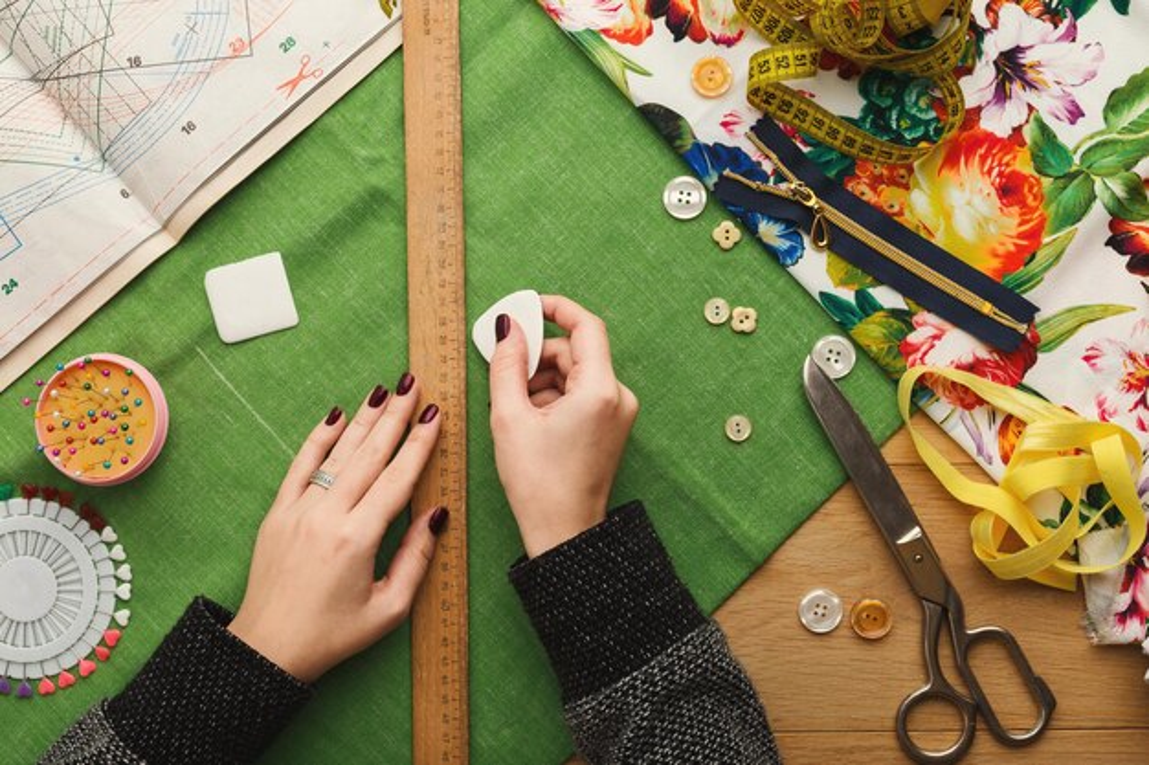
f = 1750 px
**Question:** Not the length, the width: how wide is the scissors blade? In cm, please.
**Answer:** 2.3

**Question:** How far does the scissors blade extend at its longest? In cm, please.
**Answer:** 16.6

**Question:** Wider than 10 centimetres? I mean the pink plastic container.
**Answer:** no

